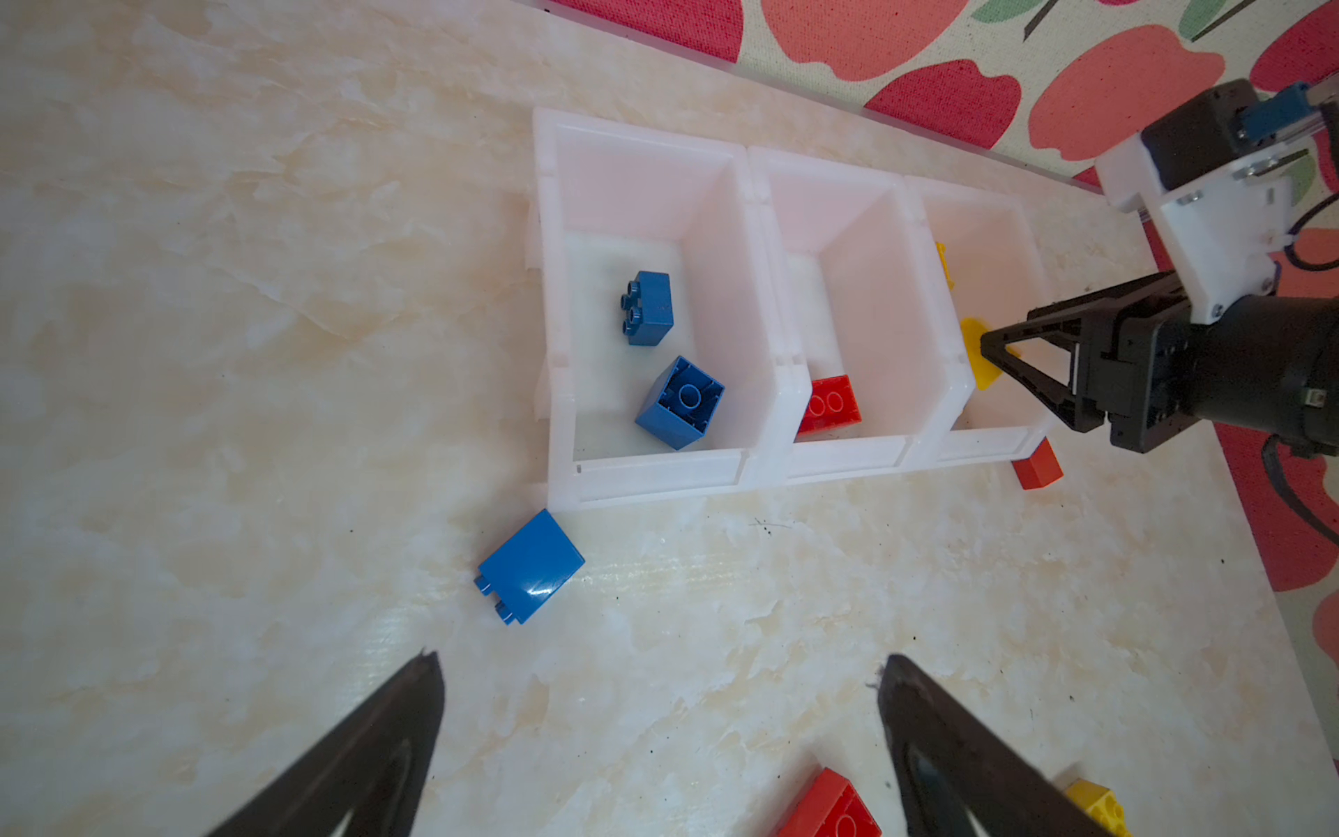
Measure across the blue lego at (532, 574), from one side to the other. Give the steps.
Actual size ≈ 3.1 cm
Edge pixels: (505, 543), (551, 595)
Size in the image = sqrt((551 - 505)^2 + (595 - 543)^2) = 69 px
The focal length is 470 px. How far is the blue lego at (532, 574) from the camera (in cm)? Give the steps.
Distance = focal length * actual size / size in the image = 470 * 3.1 / 69 = 21.1 cm
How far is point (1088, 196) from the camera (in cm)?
56.0
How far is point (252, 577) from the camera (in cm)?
20.8
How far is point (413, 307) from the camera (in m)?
0.26
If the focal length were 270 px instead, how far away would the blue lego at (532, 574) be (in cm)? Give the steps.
Distance = focal length * actual size / size in the image = 270 * 3.1 / 69 = 12.1 cm
